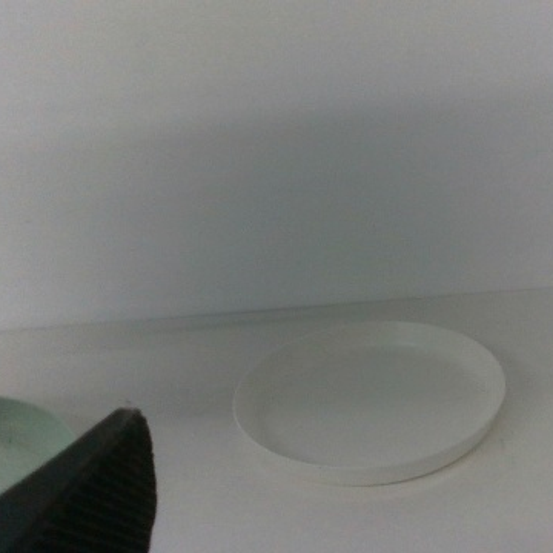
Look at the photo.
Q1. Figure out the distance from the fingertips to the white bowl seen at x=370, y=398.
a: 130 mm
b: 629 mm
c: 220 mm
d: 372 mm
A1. d

